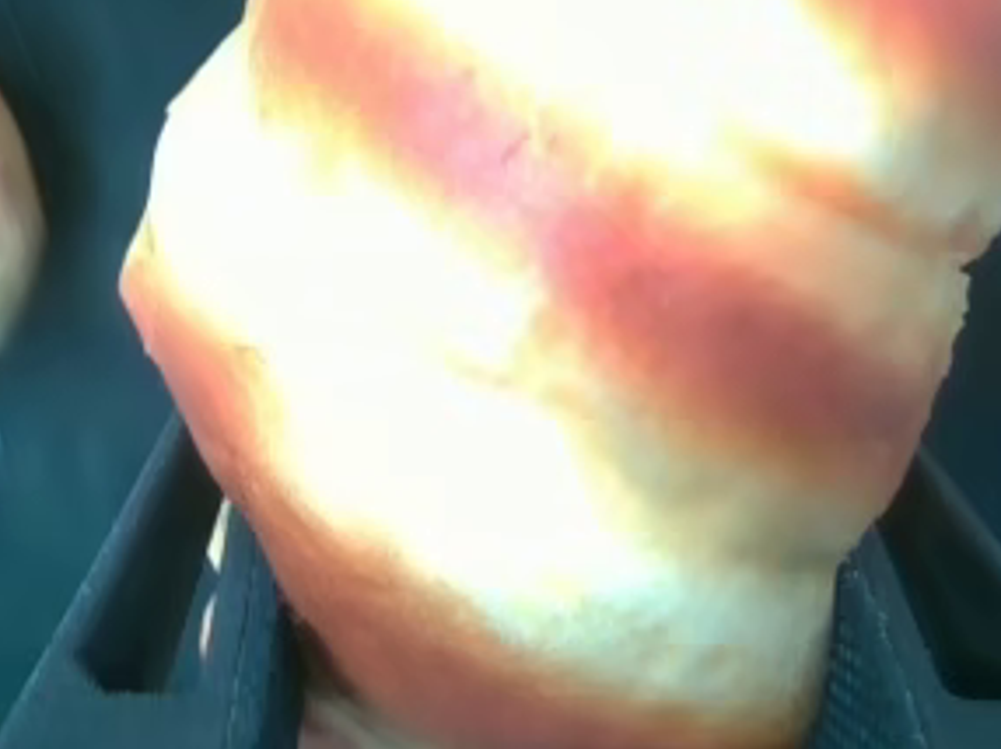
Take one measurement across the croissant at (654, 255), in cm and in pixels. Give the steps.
Actual size ~ 5.6 cm
Edges: (210, 64), (942, 380)
Apparent size = sqrt((942 - 210)**2 + (380 - 64)**2) = 797 px
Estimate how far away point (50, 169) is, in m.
0.228
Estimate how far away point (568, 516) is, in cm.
7.3
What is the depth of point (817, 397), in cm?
7.3
